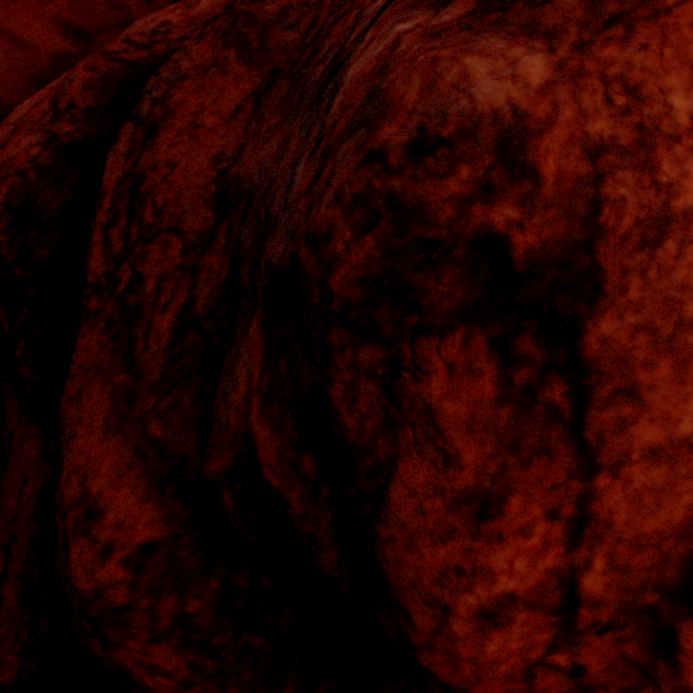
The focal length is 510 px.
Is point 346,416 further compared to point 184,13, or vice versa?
point 184,13

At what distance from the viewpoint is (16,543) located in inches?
134

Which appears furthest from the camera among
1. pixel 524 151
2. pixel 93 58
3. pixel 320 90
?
pixel 93 58

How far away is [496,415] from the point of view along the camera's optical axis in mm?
1607

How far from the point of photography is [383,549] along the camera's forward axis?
181cm

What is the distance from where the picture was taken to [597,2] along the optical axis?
5.29ft

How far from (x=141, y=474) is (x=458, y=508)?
4.72 feet

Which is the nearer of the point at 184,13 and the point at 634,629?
the point at 634,629

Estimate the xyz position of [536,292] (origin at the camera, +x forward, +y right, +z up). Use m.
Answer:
(1.57, 0.59, 0.17)

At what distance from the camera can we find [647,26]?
1.57m

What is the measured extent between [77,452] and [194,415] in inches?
21.5

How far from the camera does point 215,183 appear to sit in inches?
106

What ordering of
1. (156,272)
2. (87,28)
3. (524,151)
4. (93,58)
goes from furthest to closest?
(87,28), (93,58), (156,272), (524,151)

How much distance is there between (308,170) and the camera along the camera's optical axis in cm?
186

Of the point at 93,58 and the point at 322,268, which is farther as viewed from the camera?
the point at 93,58

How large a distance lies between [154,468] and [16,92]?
18.4ft

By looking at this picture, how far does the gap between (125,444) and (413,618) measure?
1449 millimetres

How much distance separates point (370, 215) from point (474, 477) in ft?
2.90

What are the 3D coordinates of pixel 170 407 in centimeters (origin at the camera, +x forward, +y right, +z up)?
(246, -84, -29)

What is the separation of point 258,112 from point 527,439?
2.18 meters

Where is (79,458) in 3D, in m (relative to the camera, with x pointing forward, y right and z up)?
(2.37, -1.22, -0.51)

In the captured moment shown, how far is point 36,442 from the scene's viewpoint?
3406 millimetres

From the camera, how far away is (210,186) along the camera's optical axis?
268 centimetres
